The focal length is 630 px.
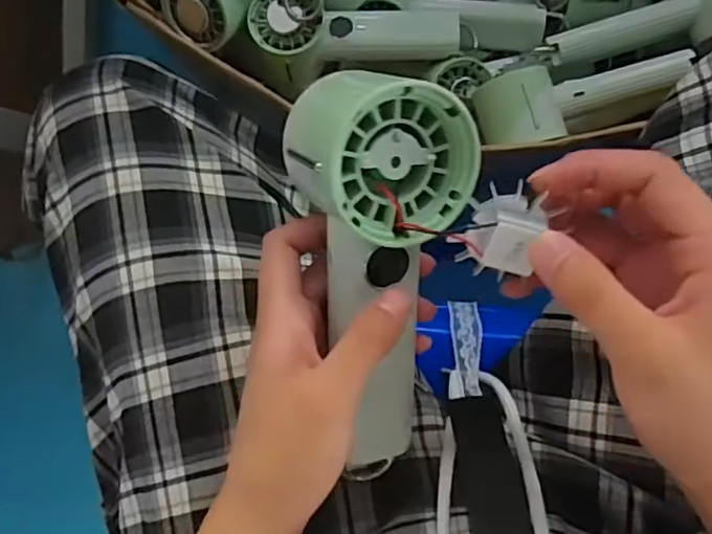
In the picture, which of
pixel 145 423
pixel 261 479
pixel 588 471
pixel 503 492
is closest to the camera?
pixel 261 479

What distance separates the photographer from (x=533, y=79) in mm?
492

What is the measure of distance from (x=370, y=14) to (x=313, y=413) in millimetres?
402

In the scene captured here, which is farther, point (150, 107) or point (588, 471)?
point (150, 107)

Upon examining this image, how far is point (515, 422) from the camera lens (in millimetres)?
340

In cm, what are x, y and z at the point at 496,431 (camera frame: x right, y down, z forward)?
(6.6, 7.8, 29.9)

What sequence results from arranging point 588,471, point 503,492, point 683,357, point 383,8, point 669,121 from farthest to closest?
point 383,8 > point 669,121 > point 588,471 > point 503,492 > point 683,357

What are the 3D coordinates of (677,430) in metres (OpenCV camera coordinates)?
(0.112, 0.057, 0.221)

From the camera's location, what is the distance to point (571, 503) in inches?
12.60

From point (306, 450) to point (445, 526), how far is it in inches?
3.71

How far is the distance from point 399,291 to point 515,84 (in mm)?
292

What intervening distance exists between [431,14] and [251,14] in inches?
5.97

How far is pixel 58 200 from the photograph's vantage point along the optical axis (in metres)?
0.395

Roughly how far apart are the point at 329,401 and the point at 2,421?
1.667 metres

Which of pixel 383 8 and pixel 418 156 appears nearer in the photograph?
pixel 418 156

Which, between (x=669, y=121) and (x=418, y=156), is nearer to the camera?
(x=418, y=156)

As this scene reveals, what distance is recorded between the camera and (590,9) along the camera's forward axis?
1.845ft

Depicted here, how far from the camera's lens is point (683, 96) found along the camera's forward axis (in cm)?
39.0

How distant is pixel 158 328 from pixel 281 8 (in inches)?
11.77

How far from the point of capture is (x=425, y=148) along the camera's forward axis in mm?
254

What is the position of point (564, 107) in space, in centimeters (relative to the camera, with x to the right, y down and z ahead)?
(16.6, -12.7, 50.6)

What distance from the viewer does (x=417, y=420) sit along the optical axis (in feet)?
1.122

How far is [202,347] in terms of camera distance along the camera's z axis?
0.347 metres
